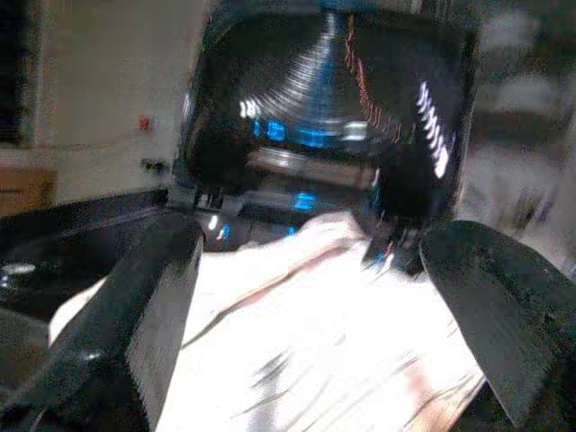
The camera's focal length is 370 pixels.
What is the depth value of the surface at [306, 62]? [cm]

52.1 centimeters

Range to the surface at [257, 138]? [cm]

54.1 centimeters

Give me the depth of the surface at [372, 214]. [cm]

52.8 centimeters

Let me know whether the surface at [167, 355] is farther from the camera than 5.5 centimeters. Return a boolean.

true

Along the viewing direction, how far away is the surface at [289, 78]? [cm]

52.5 centimeters

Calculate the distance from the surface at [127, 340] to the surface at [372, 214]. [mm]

493 millimeters

